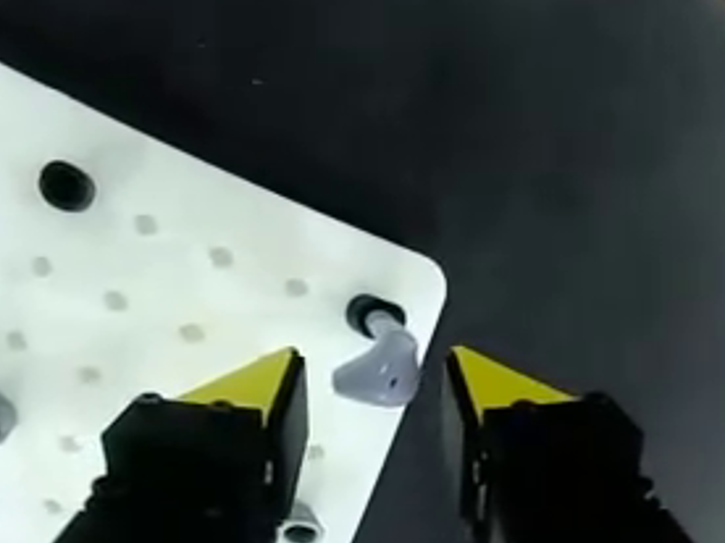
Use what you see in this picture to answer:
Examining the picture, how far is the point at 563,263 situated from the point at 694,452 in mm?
119

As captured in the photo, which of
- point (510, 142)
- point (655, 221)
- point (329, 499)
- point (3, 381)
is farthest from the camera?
point (655, 221)

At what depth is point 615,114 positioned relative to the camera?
17.9 centimetres

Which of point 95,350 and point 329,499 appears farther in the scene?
point 329,499

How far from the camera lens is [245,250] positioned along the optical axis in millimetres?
132

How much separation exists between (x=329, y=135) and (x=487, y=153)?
0.049m

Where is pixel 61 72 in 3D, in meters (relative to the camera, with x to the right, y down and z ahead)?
(-0.078, -0.047, 0.121)

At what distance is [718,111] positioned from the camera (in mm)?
201

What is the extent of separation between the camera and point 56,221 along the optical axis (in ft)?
0.384

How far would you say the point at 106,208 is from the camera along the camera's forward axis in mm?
121

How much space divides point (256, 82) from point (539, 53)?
9.5cm

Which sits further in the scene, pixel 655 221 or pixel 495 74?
pixel 655 221

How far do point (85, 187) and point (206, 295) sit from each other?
1.50 inches

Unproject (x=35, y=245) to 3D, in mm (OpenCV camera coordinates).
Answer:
(-77, -3, 115)

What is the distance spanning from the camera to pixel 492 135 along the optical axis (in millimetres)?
162

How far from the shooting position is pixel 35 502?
0.383ft

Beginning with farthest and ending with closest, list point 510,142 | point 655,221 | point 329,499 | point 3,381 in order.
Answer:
point 655,221, point 510,142, point 329,499, point 3,381

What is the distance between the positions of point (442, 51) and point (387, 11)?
0.021m

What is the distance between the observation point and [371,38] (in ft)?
0.485

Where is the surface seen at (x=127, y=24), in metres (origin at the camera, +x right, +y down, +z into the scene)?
(-0.063, -0.061, 0.125)

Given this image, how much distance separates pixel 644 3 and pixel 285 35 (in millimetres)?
150

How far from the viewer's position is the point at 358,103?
0.147 meters

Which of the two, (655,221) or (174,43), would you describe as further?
(655,221)
